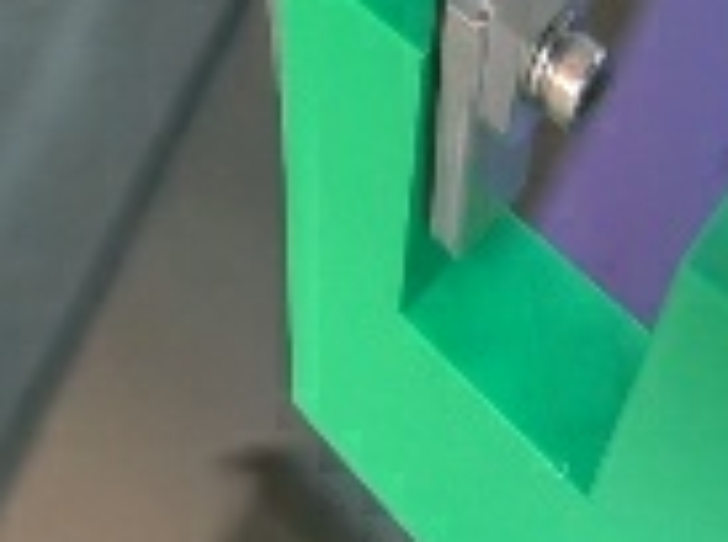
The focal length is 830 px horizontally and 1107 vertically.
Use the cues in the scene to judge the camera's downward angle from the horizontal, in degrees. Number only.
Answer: 68
